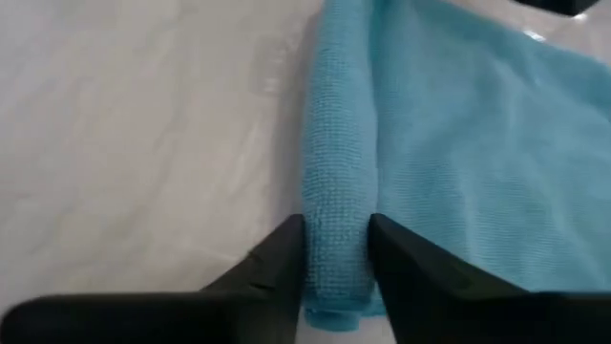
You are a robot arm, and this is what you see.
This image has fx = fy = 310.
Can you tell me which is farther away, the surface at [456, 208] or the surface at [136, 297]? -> the surface at [456, 208]
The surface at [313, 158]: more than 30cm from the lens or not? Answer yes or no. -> no
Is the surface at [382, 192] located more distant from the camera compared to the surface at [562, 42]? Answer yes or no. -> no
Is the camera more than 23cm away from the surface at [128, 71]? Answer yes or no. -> no
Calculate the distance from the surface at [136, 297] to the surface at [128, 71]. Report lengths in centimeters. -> 13.2cm
